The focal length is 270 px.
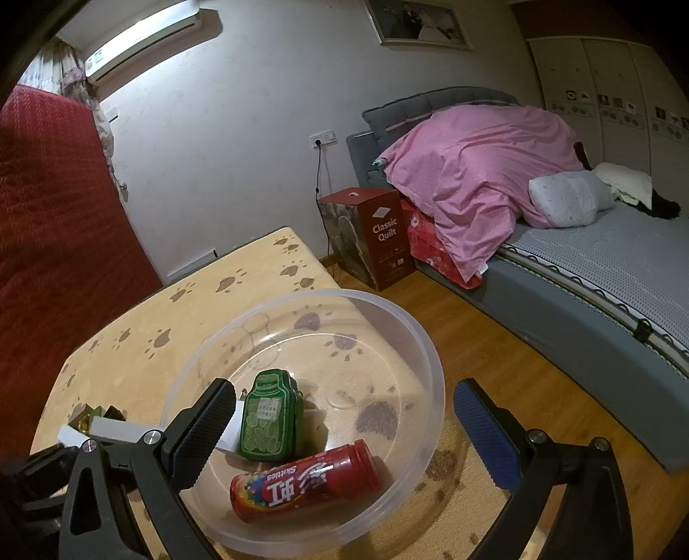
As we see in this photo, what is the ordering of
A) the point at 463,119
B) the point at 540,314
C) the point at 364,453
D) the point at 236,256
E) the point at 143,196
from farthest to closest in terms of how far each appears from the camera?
the point at 143,196, the point at 463,119, the point at 540,314, the point at 236,256, the point at 364,453

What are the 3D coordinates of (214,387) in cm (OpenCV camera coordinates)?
(-5.5, 3.4, 9.7)

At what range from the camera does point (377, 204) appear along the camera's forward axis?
1.307 metres

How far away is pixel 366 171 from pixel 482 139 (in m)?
0.856

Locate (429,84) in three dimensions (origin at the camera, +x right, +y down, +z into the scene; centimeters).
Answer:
(68.2, -178.2, 152.7)

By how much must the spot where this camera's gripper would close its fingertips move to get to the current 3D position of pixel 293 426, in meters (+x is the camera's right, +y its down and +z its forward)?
(-0.034, 0.042, 0.026)

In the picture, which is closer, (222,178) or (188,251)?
(222,178)

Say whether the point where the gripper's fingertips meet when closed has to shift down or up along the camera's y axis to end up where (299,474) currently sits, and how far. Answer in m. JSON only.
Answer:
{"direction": "down", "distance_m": 0.058}

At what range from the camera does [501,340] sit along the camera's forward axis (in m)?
0.987

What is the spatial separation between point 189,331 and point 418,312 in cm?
111.5

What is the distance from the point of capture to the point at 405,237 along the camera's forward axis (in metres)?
1.445

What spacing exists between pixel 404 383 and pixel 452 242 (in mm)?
1068

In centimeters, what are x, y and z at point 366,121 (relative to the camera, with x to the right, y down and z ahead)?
(13.4, -116.9, 141.5)

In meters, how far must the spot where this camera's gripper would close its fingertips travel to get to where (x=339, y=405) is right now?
0.073

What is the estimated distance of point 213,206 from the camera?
1.485 m

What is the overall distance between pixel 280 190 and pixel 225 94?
0.800m

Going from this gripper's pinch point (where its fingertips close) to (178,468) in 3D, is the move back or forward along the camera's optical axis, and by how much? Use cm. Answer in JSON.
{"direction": "back", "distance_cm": 7.0}

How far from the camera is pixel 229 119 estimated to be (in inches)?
49.49

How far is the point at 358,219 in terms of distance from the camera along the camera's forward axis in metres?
1.313

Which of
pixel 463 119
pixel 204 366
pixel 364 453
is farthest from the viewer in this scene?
pixel 463 119

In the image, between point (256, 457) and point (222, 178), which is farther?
point (222, 178)

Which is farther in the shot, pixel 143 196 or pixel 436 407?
pixel 143 196

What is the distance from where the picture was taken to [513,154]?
844 mm

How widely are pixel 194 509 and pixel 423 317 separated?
1227mm

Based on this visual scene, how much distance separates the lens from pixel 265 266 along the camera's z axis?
42.7 cm

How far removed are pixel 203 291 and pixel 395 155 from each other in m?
1.400

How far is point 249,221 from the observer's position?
5.324 feet
